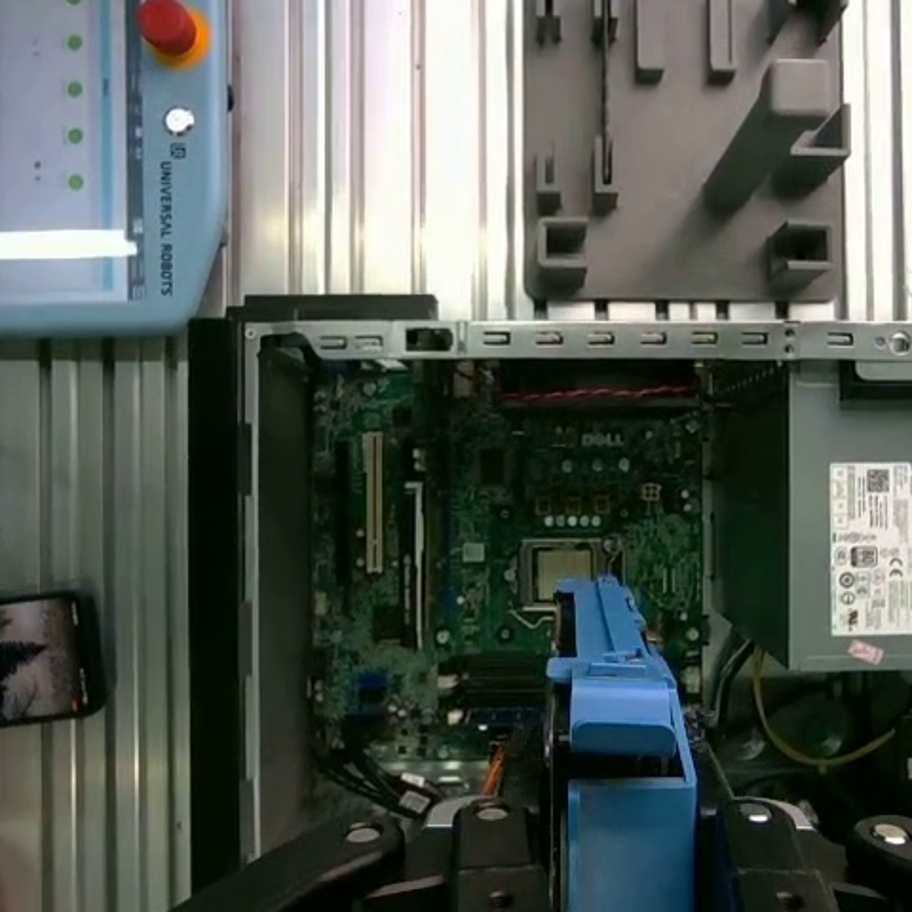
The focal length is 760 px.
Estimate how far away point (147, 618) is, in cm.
47.8
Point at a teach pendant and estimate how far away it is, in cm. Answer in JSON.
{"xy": [71, 151], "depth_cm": 44.5}
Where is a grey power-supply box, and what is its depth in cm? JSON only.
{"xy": [850, 513], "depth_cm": 33.6}
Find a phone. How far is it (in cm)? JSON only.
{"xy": [23, 656], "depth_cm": 46.2}
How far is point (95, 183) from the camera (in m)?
0.445
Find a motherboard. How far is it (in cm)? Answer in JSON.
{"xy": [527, 513], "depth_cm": 47.0}
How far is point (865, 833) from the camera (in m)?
0.107
